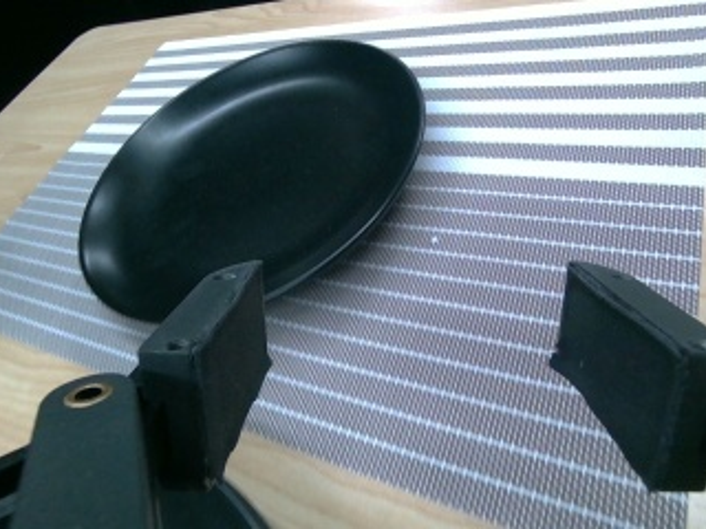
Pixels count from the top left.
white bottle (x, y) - Not in view.
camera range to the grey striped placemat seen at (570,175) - 22.1 centimetres.
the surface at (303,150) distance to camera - 28.9 centimetres.
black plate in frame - True.
